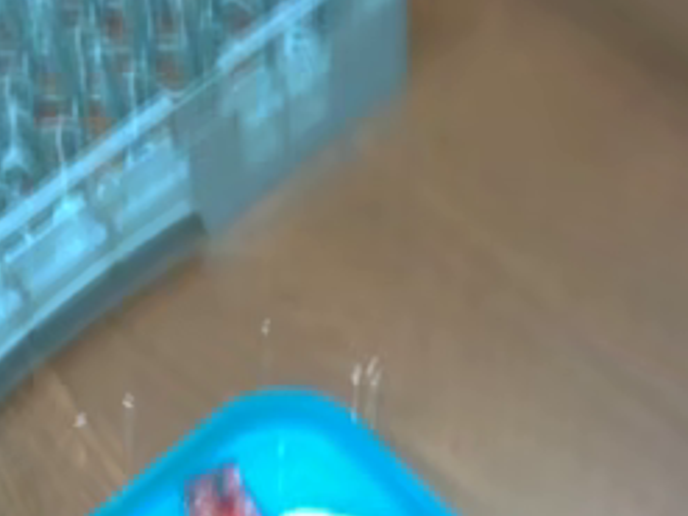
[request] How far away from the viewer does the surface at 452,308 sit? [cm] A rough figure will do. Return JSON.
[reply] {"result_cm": 48}
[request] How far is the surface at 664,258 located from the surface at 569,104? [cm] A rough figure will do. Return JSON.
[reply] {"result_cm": 11}
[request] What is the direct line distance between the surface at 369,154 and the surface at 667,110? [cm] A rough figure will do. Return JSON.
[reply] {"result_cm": 17}
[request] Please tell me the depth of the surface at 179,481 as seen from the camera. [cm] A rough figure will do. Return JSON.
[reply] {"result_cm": 42}
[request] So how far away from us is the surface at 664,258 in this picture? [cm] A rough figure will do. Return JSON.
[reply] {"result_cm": 50}
